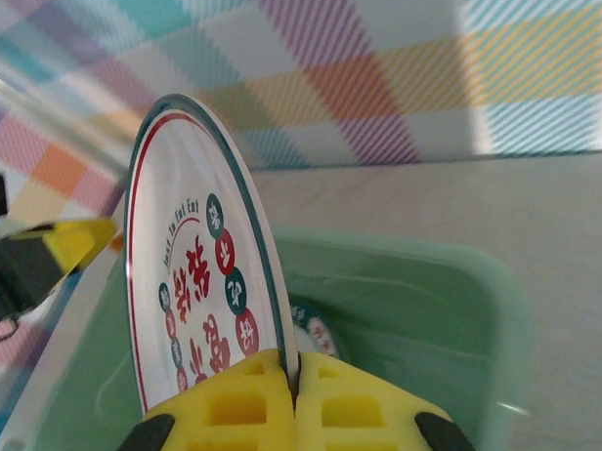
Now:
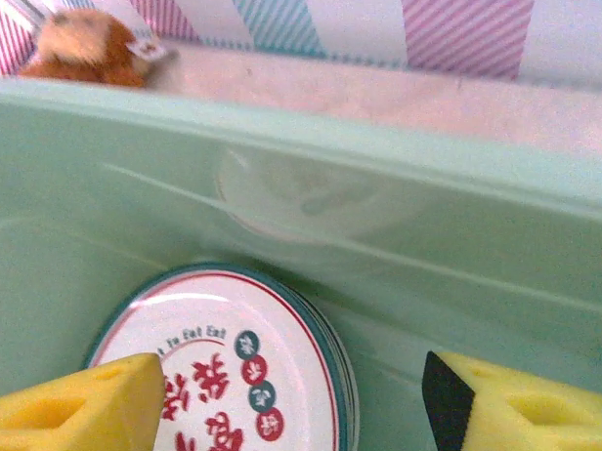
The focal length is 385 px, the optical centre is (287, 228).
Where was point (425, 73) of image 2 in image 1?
[367, 168]
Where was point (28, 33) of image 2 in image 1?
[114, 185]
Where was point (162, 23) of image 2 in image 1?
hidden
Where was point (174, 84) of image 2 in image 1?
hidden
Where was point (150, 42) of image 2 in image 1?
hidden
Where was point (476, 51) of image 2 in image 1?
[391, 152]
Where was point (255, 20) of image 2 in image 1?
[264, 153]
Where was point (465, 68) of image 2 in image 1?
[390, 161]
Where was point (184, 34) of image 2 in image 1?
hidden
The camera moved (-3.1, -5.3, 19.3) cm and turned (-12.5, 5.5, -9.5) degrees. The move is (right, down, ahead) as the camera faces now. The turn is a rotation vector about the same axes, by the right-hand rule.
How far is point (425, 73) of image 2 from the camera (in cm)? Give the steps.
Same point in image 1: (367, 168)
Lens distortion: small
With the camera's turn undone = (367, 168) rotated by (12.5, -5.5, 9.5) degrees = (349, 92)
Disparity in x = 349 - 425 = -76 px
Pixels from centre = 349 - 287 = 62 px
Depth = (focal length * move right - pixels from centre * move ahead) / disparity = (385 * (-3.1) - 62 * 19.3) / (-76) = (-1193.5 - 1196.6) / (-76) = -2390.1 / (-76) = 31.4 cm
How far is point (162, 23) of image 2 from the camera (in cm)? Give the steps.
Same point in image 1: hidden, so can't triangulate
Estimated depth: about 47.2 cm
